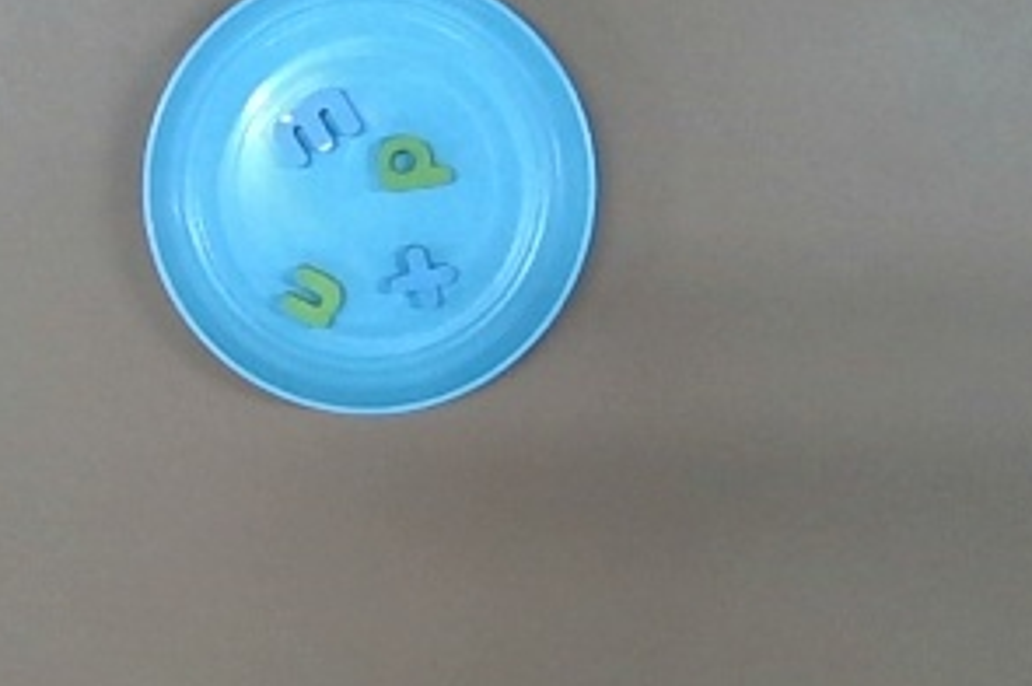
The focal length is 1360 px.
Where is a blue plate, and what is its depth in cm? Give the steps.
Pixel: (372, 148)
Edge pixels: (145, 187), (596, 187)
Span in pixels = 596 - 145 = 451 px
Real span ≈ 20.0 cm
Distance = focal length * real span / span in pixels = 1360 * 20.0 / 451 = 60.3 cm
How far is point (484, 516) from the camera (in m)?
0.65
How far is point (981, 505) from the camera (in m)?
0.66
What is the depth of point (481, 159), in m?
0.62
